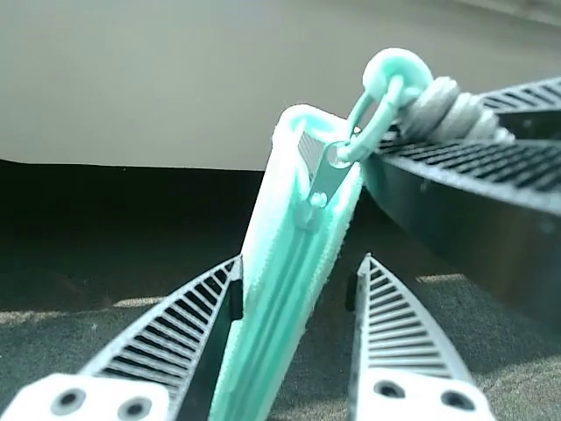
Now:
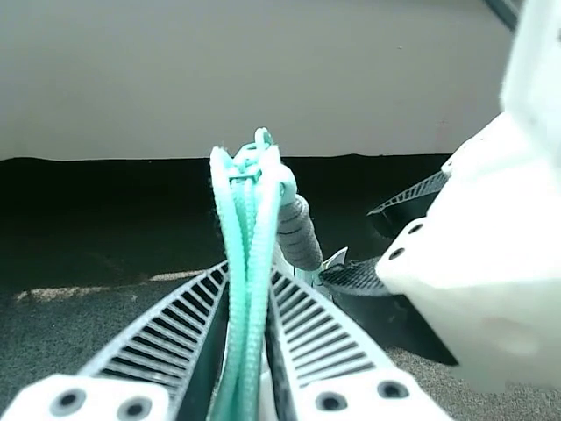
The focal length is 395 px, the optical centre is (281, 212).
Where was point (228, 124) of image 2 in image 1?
[202, 125]
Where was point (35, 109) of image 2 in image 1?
out of view
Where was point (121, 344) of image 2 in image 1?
on the gripper
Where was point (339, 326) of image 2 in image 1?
on the gripper
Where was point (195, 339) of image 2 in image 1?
on the gripper
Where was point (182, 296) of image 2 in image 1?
on the gripper
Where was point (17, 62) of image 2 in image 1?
out of view
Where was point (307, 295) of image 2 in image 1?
on the gripper
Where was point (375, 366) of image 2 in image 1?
on the gripper
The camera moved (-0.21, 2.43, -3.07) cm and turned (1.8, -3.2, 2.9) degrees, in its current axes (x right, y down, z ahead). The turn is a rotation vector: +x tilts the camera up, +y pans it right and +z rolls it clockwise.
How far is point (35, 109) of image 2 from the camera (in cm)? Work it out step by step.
Same point in image 1: out of view, so can't triangulate
Estimated depth ≈ 34.6 cm
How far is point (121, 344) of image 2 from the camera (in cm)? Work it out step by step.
Same point in image 1: it moves with the camera, so can't triangulate
Estimated depth ≈ 8.6 cm
